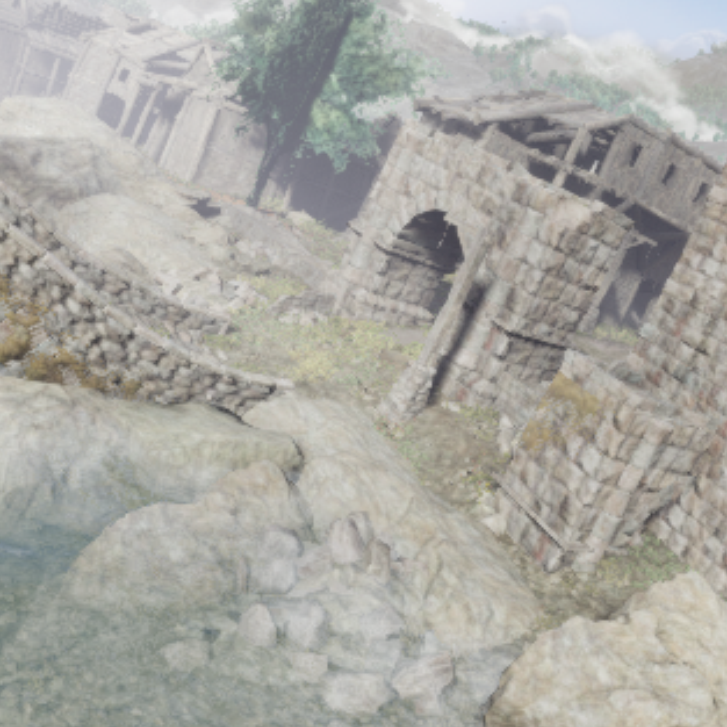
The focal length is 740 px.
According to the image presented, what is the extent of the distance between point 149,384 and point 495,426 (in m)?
7.97

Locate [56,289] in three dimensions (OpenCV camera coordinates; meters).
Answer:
(-5.33, -1.37, 13.78)

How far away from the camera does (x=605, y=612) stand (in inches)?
512

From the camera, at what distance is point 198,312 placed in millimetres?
19618

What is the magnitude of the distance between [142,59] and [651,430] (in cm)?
4936

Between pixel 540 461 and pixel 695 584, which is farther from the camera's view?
pixel 540 461

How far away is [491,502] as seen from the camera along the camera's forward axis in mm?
15306

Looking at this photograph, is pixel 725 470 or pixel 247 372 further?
pixel 247 372

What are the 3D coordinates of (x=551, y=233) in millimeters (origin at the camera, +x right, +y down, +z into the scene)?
(4688, -3244, 17769)

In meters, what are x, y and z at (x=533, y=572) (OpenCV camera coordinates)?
(3.18, 3.82, 13.77)

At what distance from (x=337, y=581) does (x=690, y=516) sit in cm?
721

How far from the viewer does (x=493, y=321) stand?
730 inches

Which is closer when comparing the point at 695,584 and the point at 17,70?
the point at 695,584

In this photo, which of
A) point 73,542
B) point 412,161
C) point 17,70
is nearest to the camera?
point 73,542

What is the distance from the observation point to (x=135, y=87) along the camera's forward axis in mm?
49606

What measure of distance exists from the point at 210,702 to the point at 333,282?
1504 cm

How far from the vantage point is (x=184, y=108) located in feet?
154

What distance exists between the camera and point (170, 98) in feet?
165

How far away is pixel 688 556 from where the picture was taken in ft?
46.7

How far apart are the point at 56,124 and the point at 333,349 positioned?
90.9 feet

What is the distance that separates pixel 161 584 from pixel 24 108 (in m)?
37.6

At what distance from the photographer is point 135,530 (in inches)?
467

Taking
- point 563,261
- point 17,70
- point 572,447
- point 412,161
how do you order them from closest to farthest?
point 572,447 → point 563,261 → point 412,161 → point 17,70
